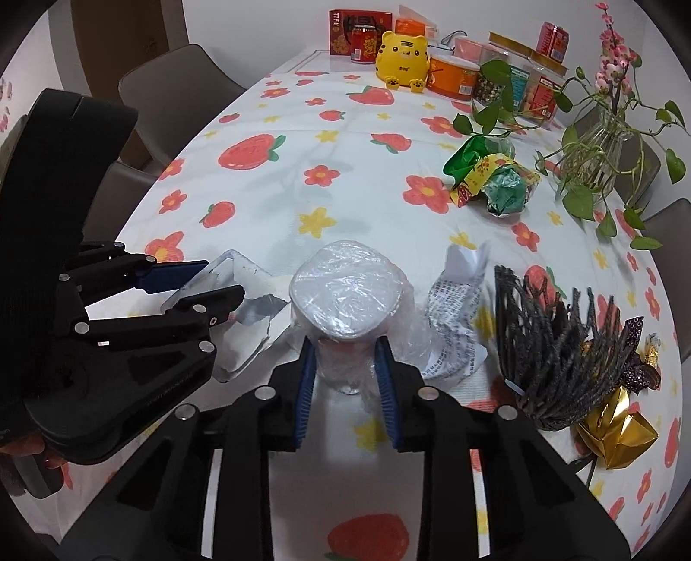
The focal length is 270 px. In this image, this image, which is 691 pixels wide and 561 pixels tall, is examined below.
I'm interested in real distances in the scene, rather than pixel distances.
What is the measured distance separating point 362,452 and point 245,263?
14.1 centimetres

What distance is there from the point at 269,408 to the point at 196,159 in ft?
1.06

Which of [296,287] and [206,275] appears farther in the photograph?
[206,275]

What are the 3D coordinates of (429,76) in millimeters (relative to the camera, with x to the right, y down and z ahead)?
(168, -400, 395)

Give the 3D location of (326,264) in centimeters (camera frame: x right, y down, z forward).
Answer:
(-0.8, -0.6, 12.0)

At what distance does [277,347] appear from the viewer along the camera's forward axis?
0.16 m

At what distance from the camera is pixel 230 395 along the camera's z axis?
0.470ft

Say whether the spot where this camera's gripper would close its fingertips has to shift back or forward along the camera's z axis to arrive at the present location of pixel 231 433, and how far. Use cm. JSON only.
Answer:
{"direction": "back", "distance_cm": 7.1}

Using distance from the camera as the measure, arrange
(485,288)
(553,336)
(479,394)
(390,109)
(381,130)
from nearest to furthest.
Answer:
(553,336) → (479,394) → (485,288) → (381,130) → (390,109)

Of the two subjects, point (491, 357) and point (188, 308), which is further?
point (491, 357)

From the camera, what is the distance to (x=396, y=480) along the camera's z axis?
0.391 ft

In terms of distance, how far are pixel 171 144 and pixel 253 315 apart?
0.83 metres

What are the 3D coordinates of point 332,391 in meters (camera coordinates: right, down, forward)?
(-0.007, 0.068, 0.148)

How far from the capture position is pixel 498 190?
19.0cm

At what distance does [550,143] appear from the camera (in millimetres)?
354

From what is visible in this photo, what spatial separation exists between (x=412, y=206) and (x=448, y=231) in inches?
1.55

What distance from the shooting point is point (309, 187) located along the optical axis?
23.9 cm

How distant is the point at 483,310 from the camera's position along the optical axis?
177mm

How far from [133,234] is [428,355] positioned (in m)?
0.29

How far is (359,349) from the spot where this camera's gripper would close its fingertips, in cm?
1.9

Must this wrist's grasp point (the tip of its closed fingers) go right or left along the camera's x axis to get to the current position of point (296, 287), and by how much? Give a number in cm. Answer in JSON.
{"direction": "left", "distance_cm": 2.2}

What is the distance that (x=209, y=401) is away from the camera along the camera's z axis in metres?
0.14

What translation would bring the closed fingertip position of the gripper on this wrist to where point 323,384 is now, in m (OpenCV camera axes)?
(-0.014, 0.028, 0.021)

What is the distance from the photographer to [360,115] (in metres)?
0.33

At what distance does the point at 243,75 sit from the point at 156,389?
3.547 ft

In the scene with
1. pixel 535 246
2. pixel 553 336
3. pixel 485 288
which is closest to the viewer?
pixel 553 336

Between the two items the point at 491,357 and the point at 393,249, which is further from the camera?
the point at 393,249
